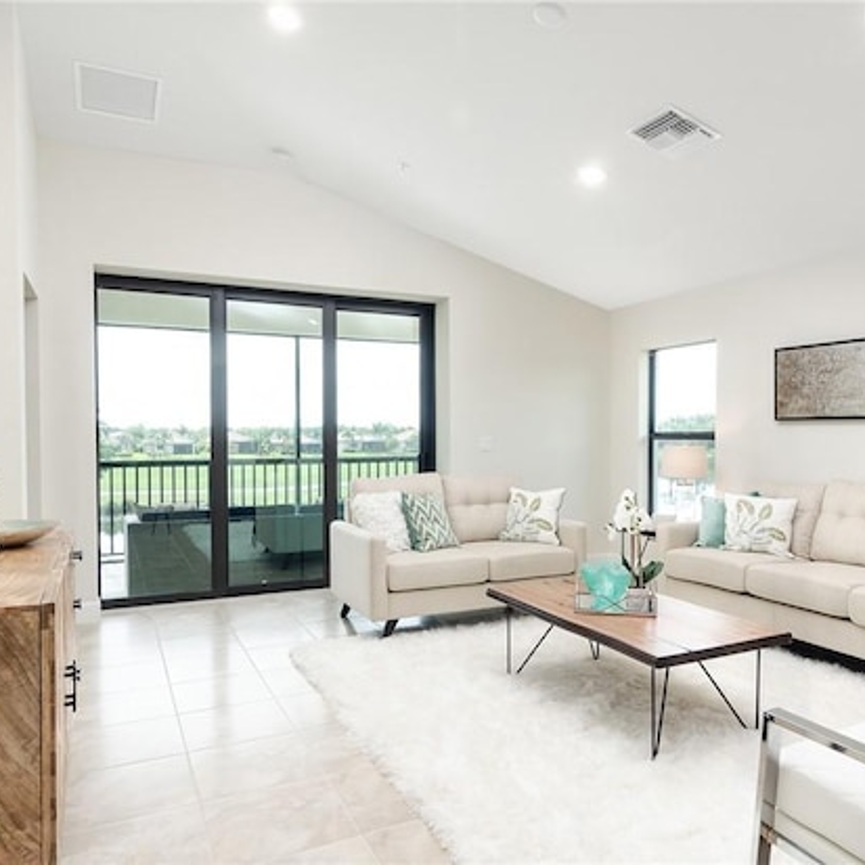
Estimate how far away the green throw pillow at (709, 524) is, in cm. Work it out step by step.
Edges: (713, 495), (709, 547)
Actual span ~ 34.3 cm
Span in the image = sqrt((713 - 709)**2 + (547 - 495)**2) = 52 px
Focal length ~ 710 px
Distance from the camera = focal length * actual span / span in the image = 710 * 34.3 / 52 = 468.3 cm
